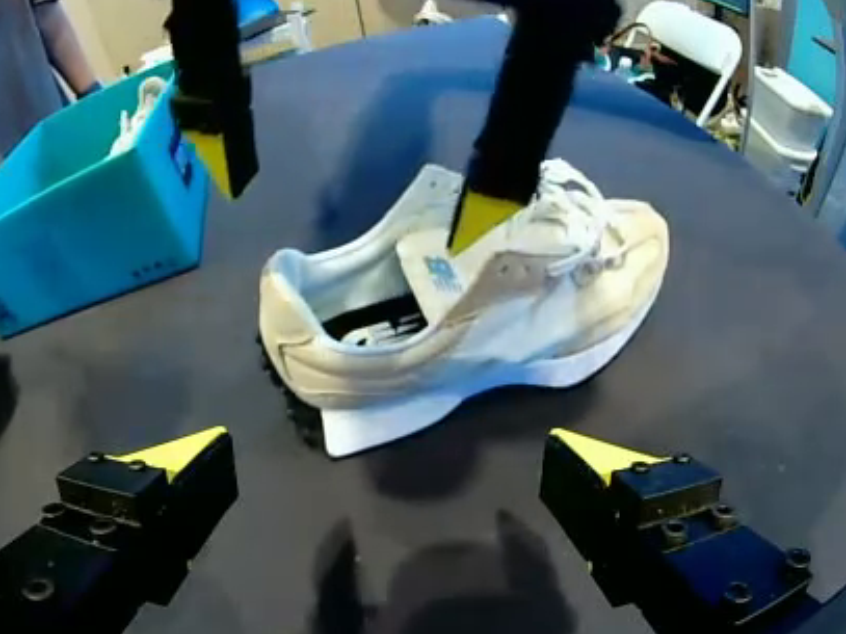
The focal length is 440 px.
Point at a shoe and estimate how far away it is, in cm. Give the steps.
Position in the image: (387, 327)
Edges: (427, 166), (496, 386)
Size in the image = √((496 - 427)² + (386 - 166)²) = 231 px
Actual size ≈ 13.2 cm
Depth = focal length × actual size / size in the image = 440 × 13.2 / 231 = 25.1 cm
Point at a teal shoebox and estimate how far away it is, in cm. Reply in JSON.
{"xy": [73, 227], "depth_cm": 33.0}
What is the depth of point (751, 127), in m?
1.499
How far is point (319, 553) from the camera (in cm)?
21.0
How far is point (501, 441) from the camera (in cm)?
24.5
